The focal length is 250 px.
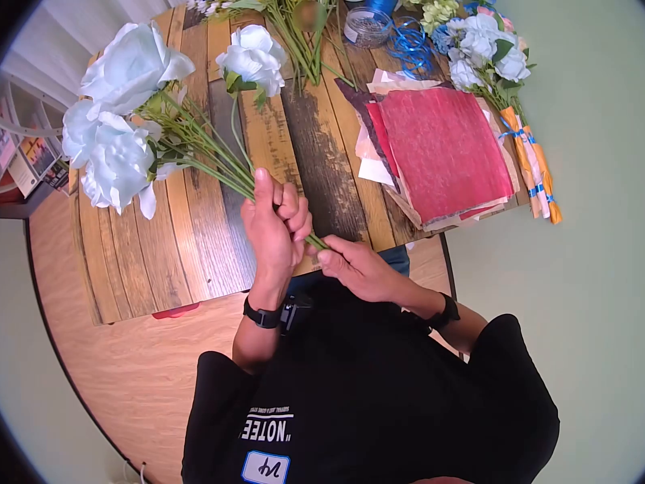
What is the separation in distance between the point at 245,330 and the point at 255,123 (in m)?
0.34

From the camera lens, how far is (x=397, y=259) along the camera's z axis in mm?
610

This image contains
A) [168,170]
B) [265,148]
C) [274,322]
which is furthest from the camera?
[265,148]

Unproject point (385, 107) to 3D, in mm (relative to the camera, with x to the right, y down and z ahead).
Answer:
(110, -244, 394)

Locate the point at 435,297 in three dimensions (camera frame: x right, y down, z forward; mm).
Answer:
(169, 85, 342)

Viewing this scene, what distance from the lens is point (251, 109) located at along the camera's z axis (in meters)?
0.40

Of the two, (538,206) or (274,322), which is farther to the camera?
(538,206)

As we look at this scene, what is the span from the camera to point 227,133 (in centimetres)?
39.7

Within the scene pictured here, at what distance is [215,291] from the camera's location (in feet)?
1.29

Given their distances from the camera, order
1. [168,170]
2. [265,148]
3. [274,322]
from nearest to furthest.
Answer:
[168,170] → [274,322] → [265,148]

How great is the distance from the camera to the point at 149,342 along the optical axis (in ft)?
3.52

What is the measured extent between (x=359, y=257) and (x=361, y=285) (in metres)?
0.04

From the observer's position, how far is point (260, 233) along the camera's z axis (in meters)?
0.27

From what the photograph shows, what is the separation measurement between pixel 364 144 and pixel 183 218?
34.0cm

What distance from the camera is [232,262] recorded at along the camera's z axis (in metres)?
0.40

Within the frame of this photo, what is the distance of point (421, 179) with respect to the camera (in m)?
0.41

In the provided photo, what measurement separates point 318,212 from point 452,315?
10.82 inches

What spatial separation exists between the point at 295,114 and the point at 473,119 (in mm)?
373

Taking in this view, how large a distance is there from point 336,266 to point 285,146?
0.735 ft

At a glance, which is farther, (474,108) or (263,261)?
(474,108)

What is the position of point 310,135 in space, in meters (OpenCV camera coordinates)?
(-0.023, -0.184, 0.404)

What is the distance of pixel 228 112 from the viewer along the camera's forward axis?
390 millimetres
